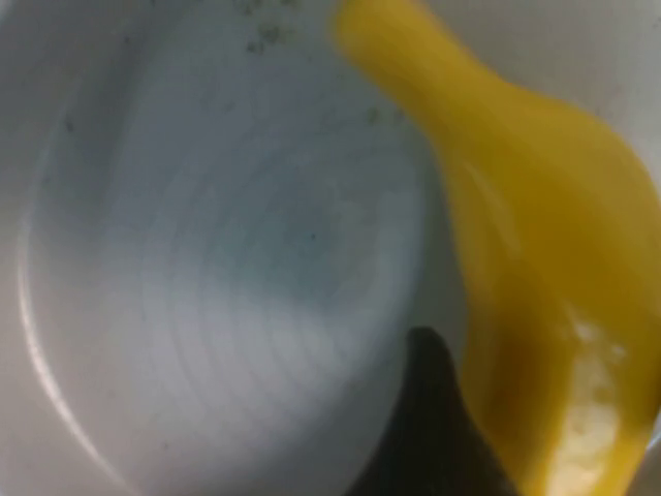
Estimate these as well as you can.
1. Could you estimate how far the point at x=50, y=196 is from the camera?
0.136 m
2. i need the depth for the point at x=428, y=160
0.136 m
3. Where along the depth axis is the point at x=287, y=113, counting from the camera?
0.131 m
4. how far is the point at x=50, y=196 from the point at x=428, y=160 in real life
0.082 m
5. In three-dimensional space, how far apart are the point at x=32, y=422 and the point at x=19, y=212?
0.055 m
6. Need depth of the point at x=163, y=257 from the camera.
0.143 m
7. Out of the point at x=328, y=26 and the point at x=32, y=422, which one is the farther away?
the point at x=32, y=422
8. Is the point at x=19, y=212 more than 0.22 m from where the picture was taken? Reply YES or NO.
NO
